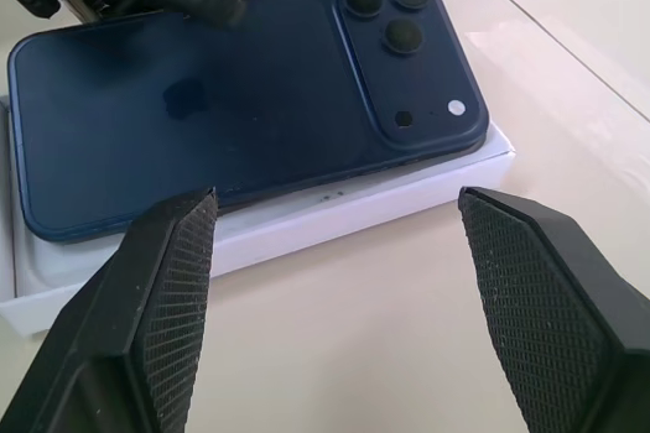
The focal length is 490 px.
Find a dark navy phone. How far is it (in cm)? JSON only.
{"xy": [342, 78], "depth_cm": 17.0}
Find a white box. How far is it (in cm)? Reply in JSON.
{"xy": [34, 275], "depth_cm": 14.5}
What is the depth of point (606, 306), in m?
0.061
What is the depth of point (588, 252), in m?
0.070
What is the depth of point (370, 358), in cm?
14.2
